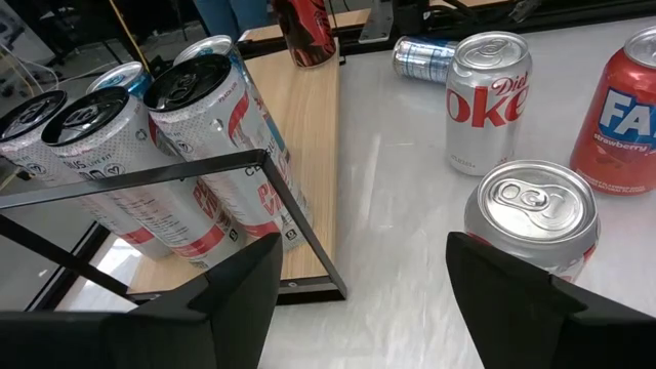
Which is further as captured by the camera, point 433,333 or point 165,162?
point 433,333

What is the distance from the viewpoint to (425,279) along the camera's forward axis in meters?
0.28

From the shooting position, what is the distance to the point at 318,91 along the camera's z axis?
433 mm

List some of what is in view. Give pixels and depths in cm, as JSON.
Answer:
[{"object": "silver Diet Coke can", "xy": [533, 216], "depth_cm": 16.4}]

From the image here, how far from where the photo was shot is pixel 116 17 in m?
2.03

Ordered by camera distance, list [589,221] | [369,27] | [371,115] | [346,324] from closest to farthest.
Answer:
[589,221] → [346,324] → [371,115] → [369,27]

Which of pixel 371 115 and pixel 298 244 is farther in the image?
pixel 371 115

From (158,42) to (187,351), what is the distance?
430.8cm

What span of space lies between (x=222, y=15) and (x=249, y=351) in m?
1.86

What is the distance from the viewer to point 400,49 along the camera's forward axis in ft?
1.47

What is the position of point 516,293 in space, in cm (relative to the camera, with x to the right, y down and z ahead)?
(4.0, 2.3, 7.1)

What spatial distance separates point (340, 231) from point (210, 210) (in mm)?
134

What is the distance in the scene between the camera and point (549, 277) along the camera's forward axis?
0.07 metres

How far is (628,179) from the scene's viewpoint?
0.26 metres

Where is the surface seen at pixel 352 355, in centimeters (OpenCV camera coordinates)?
(1.7, 13.1, 26.0)

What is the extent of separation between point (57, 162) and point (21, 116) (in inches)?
1.75

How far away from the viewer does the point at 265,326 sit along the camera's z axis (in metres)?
0.09

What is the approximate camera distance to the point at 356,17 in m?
0.62
